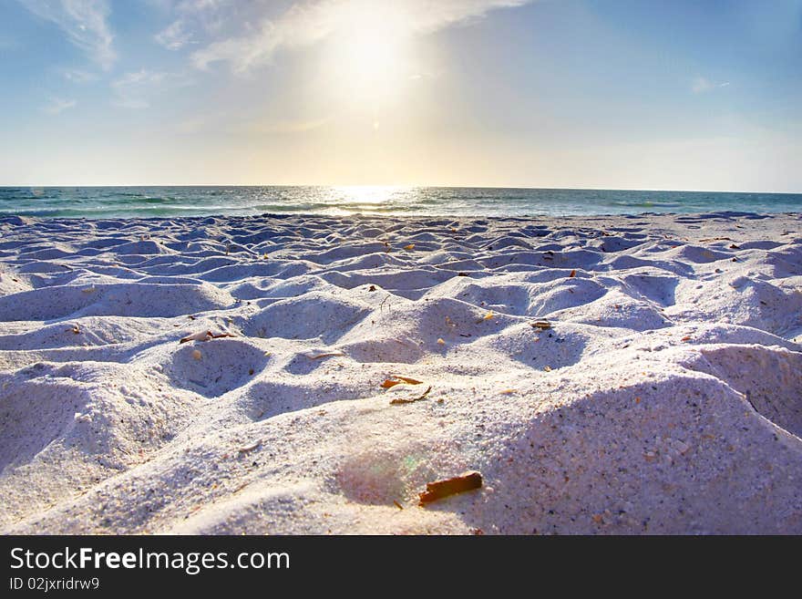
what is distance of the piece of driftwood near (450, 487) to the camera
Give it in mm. Roughly 490 mm from the viewpoint.
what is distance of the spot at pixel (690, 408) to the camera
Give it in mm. Roughly 525 mm from the viewpoint.
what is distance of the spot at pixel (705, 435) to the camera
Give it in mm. Roughly 505 mm from the viewpoint.
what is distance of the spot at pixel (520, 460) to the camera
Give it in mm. Roughly 513 mm from the viewpoint.
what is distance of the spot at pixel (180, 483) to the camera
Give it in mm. Roughly 531 mm from the viewpoint.
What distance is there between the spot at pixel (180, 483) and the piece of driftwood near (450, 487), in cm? They're about 26.4 cm apart.
